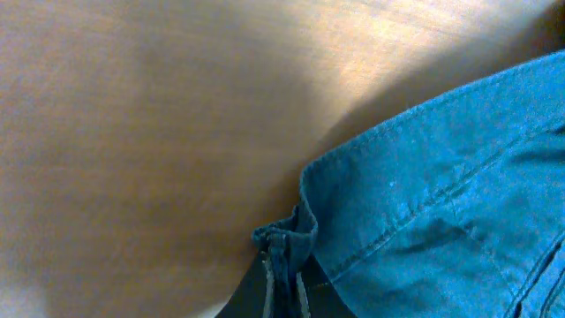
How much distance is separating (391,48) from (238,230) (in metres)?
0.093

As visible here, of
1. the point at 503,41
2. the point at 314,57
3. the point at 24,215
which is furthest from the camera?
the point at 503,41

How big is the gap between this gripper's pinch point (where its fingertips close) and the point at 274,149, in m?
0.037

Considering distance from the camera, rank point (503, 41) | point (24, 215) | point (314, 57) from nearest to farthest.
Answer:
1. point (24, 215)
2. point (314, 57)
3. point (503, 41)

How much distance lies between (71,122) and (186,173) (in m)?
0.033

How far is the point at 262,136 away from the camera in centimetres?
9.7

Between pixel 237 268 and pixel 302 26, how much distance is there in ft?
0.283

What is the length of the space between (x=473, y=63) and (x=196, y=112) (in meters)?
0.128

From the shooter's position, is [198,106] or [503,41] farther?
[503,41]

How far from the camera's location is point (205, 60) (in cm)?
9.0

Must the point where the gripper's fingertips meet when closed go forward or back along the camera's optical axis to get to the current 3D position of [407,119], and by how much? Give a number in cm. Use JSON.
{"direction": "forward", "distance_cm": 2.4}

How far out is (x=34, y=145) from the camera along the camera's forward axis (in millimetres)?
75

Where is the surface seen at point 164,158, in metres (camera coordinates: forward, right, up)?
(0.086, -0.036, 0.000)

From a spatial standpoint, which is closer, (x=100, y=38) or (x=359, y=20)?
(x=100, y=38)

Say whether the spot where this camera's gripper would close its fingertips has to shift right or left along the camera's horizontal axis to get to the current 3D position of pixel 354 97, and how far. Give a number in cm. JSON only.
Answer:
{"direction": "right", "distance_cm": 2.8}

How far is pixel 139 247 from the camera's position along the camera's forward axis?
0.084 meters

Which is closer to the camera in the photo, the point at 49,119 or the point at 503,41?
the point at 49,119

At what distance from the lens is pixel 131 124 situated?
8.3 centimetres

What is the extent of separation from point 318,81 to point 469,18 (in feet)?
0.287

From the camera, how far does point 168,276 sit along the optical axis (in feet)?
0.285

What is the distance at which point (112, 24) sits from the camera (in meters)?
0.081

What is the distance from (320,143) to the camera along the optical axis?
0.347ft

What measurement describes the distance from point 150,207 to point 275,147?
0.043 metres

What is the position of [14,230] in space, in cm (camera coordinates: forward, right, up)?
(7.3, -7.0, -1.9)

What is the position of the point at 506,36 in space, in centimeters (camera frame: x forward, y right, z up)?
(14.2, 11.1, 6.1)

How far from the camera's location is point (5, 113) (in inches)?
2.85

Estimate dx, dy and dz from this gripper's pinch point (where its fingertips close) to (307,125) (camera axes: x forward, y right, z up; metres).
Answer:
(0.008, 0.009, 0.046)
